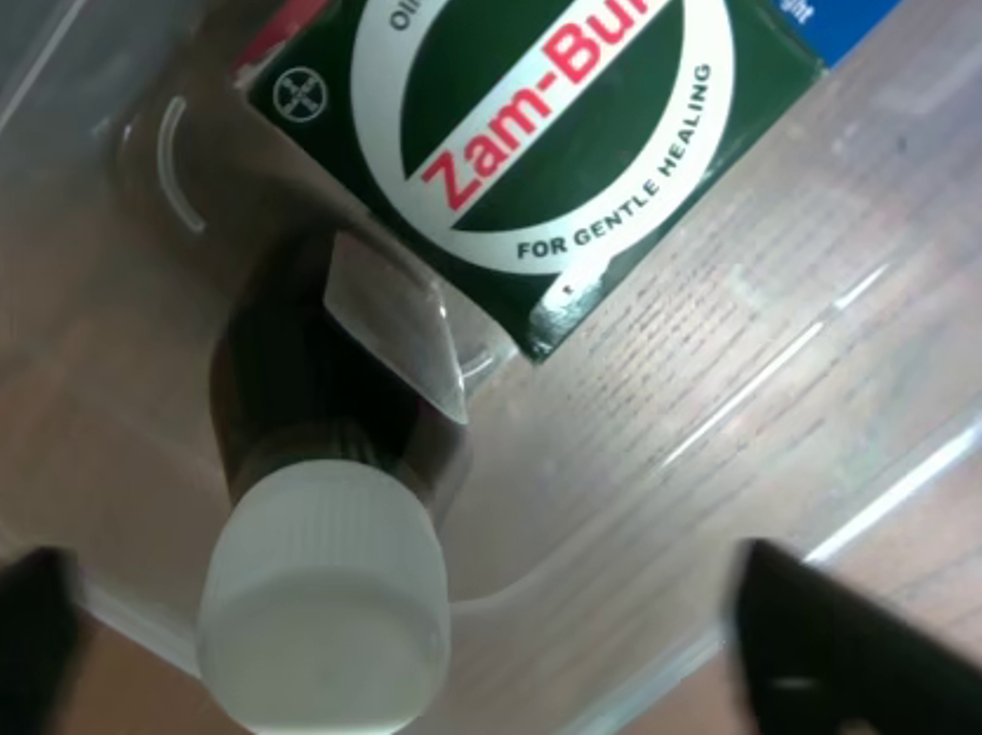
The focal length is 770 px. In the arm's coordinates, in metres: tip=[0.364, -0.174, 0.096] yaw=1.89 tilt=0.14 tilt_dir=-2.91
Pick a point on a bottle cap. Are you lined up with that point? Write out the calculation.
Bottle cap: pixel (323, 644)
Going straight down, the gripper lands at: (376, 583)
Offset right in the image ≈ -0.006 m
Offset up in the image ≈ 0.001 m
Image right, in the arm's axes = (cos(yaw), sin(yaw)) = (cos(1.89), sin(1.89)) = (-0.314, 0.949)
Image up, in the arm's axes = (-sin(yaw), cos(yaw)) = (-0.949, -0.314)
Move = offset right · image right + offset up · image up = -0.006 · (-0.314, 0.949) + 0.001 · (-0.949, -0.314) = (0.001, -0.006) m
New position = tip + move = (0.364, -0.174) + (0.001, -0.006) = (0.365, -0.180) m
Length of the move = √(0.001² + (-0.006)²) = 0.006 m
Lined up (within 0.02 m)? 0.006 < 0.02, so yes
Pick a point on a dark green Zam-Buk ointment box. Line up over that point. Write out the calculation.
Dark green Zam-Buk ointment box: pixel (538, 64)
Going straight down, the gripper lands at: (376, 583)
Offset right in the image ≈ 0.023 m
Offset up in the image ≈ 0.062 m
Image right, in the arm's axes = (cos(yaw), sin(yaw)) = (cos(1.89), sin(1.89)) = (-0.314, 0.949)
Image up, in the arm's axes = (-sin(yaw), cos(yaw)) = (-0.949, -0.314)
Move = offset right · image right + offset up · image up = 0.023 · (-0.314, 0.949) + 0.062 · (-0.949, -0.314) = (-0.066, 0.002) m
New position = tip + move = (0.364, -0.174) + (-0.066, 0.002) = (0.298, -0.172) m
Length of the move = √((-0.066)² + 0.002²) = 0.066 m
Lined up to begin with (within 0.02 m)? 0.066 ≥ 0.02, so no
